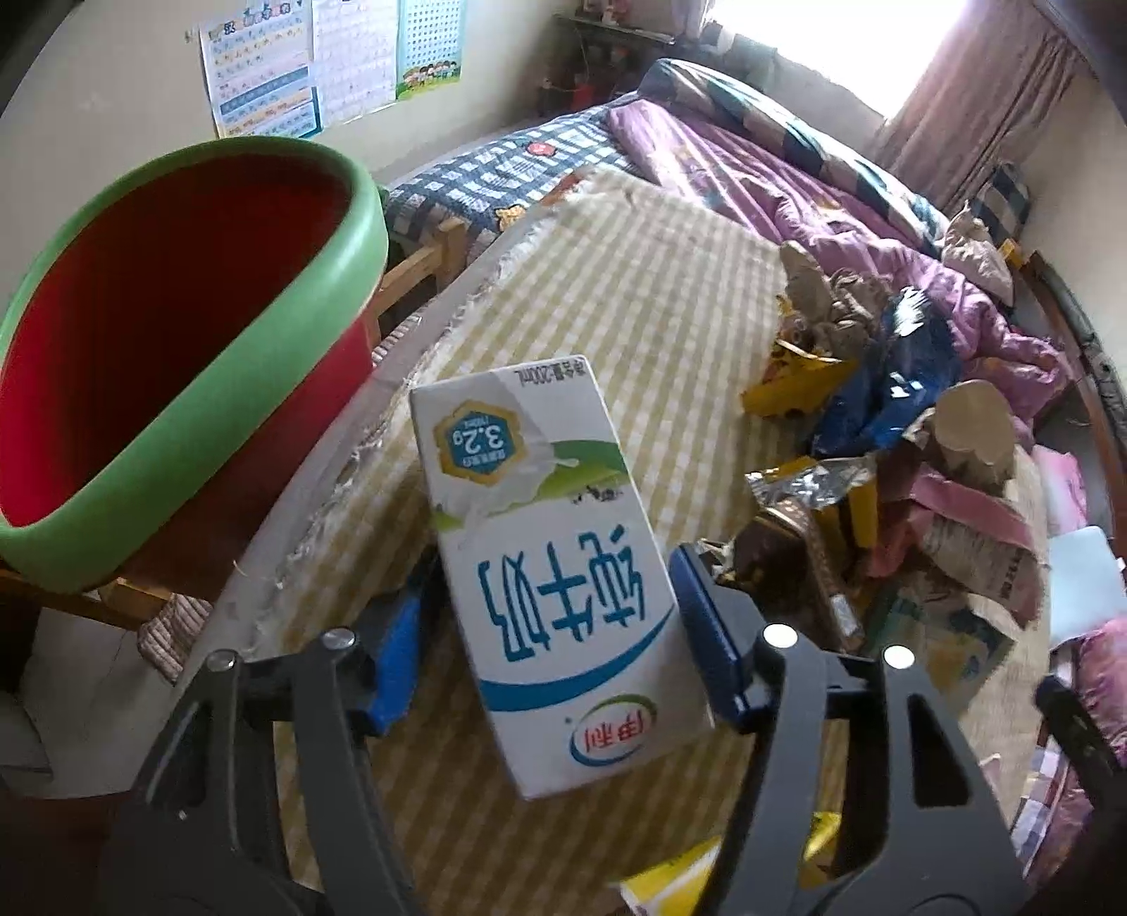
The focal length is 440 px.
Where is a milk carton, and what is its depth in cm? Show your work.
Position in the image: (543, 557)
Edge pixels: (451, 602), (654, 537)
Size in the image = √((654 − 451)² + (602 − 537)²) = 213 px
Physical size ≈ 4.9 cm
Depth = focal length × physical size ÷ size in the image = 440 × 4.9 ÷ 213 = 10.1 cm
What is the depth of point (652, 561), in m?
0.10
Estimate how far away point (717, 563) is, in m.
0.12
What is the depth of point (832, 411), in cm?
15.9
